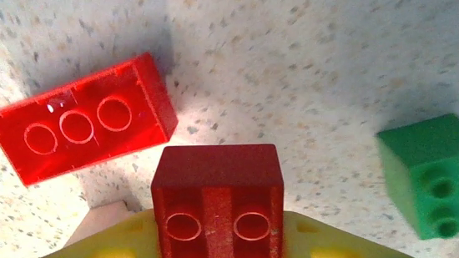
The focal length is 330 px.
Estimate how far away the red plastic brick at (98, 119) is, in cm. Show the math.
Real size ≈ 6.5 cm
Edges: (6, 155), (166, 93)
Apparent size = sqrt((166 - 6)^2 + (155 - 93)^2) = 172 px
Depth = focal length * real size / apparent size = 330 * 6.5 / 172 = 12.5 cm
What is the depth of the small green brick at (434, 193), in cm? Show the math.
Real size ≈ 4.2 cm
Edges: (420, 122), (443, 237)
Apparent size = sqrt((443 - 420)^2 + (237 - 122)^2) = 117 px
Depth = focal length * real size / apparent size = 330 * 4.2 / 117 = 11.8 cm
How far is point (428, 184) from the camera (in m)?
0.106
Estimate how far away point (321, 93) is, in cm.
13.1
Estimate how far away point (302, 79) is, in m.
0.130
